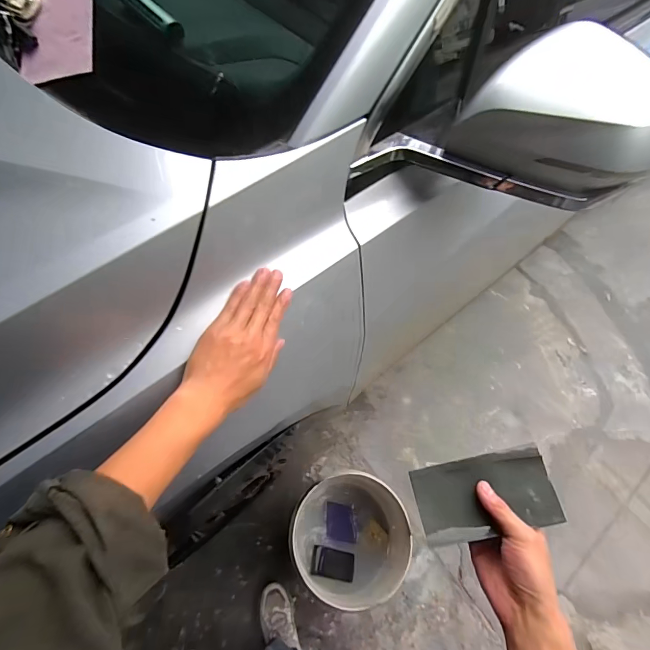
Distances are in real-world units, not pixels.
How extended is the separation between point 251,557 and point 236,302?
1150mm

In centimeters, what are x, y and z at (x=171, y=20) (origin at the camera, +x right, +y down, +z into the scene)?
(-19.6, -39.0, 48.5)

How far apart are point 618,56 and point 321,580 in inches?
46.52

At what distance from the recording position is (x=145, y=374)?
0.416m

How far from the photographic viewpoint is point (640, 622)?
49.51 inches

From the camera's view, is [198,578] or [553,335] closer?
[198,578]

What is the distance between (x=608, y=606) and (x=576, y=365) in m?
0.878

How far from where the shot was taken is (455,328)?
177.7 cm

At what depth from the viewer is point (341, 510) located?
3.761 ft

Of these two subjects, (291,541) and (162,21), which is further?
(291,541)

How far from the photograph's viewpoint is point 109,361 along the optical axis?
0.401m

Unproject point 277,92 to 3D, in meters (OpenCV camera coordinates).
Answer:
(-0.055, -0.266, 0.434)

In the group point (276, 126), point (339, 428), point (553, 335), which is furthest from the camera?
point (553, 335)

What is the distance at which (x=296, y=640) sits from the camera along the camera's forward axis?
1092mm

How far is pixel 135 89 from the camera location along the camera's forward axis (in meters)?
0.504

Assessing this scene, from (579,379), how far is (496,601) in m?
1.577

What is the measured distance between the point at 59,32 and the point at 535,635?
88.5 centimetres

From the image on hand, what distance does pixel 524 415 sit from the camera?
1527mm

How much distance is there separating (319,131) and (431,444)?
131.8cm

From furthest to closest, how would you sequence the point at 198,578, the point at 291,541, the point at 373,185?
the point at 198,578 > the point at 291,541 > the point at 373,185

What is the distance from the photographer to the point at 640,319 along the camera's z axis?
5.814 feet

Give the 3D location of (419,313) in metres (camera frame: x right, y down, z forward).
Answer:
(0.237, -0.030, 0.956)

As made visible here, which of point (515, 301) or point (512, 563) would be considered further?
point (515, 301)
